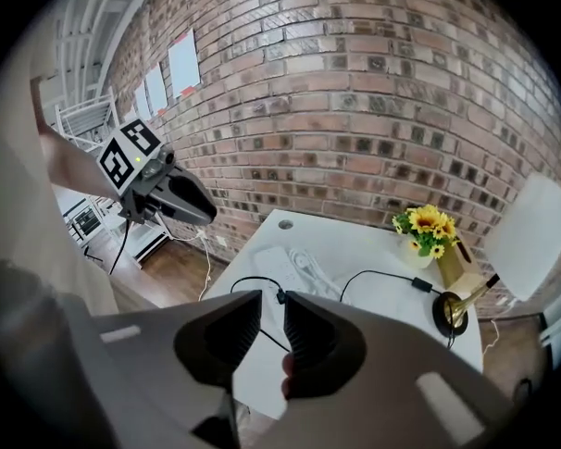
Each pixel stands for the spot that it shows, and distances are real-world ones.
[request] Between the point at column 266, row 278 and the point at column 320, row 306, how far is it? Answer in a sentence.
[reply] The real-world distance between the point at column 320, row 306 and the point at column 266, row 278 is approximately 28.0 centimetres.
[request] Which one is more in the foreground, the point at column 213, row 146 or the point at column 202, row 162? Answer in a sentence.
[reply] In this photo, of the point at column 213, row 146 and the point at column 202, row 162, the one closer to the camera is the point at column 213, row 146.
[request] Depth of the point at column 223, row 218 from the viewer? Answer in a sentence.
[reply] The distance between the camera and the point at column 223, row 218 comes out to 86.6 centimetres.
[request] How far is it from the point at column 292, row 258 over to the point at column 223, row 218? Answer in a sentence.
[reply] The distance separating the point at column 292, row 258 and the point at column 223, row 218 is roughly 64.7 centimetres.
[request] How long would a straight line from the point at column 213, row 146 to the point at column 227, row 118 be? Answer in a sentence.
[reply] The vector from the point at column 213, row 146 to the point at column 227, row 118 has a length of 15.7 centimetres.
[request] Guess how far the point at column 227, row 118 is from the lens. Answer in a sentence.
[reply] The point at column 227, row 118 appears at a camera distance of 45.3 centimetres.
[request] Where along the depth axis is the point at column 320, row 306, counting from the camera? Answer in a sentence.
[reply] The point at column 320, row 306 lies at roughly 7.9 centimetres from the camera.
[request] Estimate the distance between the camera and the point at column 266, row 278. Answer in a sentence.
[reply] In this image, the depth of the point at column 266, row 278 is roughly 33.8 centimetres.
